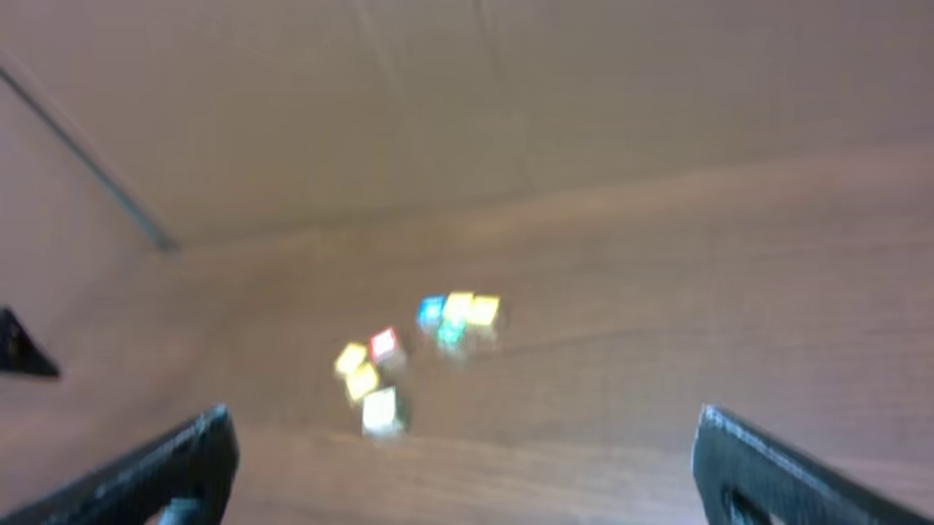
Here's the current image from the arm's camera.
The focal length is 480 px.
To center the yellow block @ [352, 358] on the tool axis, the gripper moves 121 millimetres left and 236 millimetres down.
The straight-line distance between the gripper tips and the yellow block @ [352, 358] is 437 millimetres.
